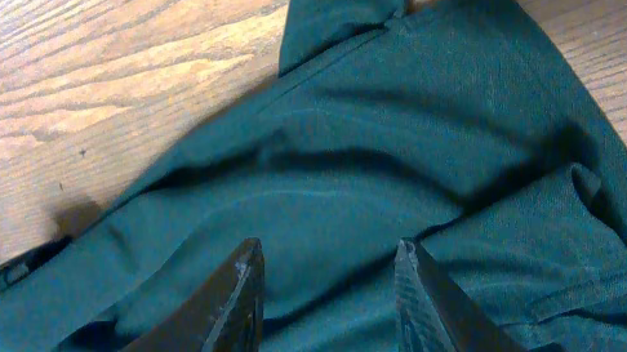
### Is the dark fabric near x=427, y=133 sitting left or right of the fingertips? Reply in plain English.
From the hand's current position, the dark fabric near x=427, y=133 is to the right.

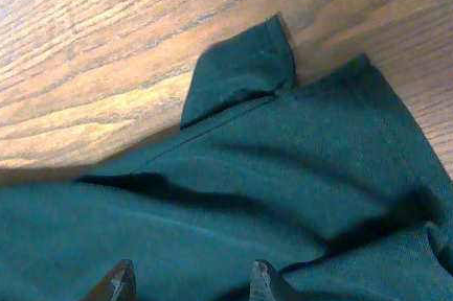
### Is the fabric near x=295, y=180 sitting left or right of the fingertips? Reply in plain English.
From the hand's current position, the fabric near x=295, y=180 is to the right.

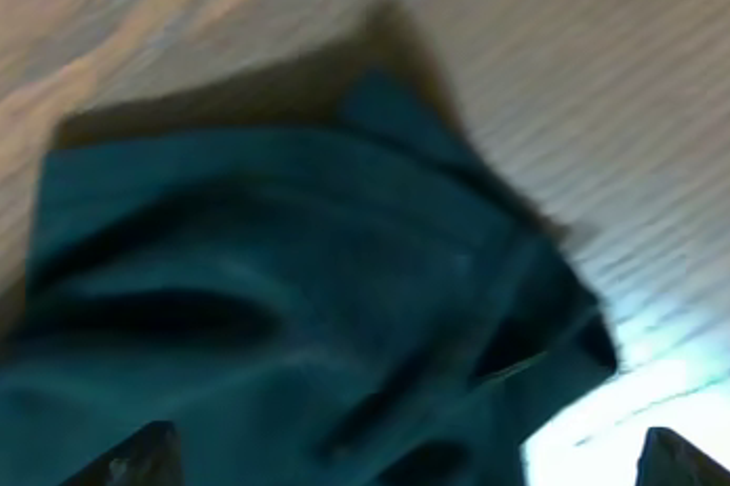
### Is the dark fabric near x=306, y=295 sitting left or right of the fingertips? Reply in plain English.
From the hand's current position, the dark fabric near x=306, y=295 is to the left.

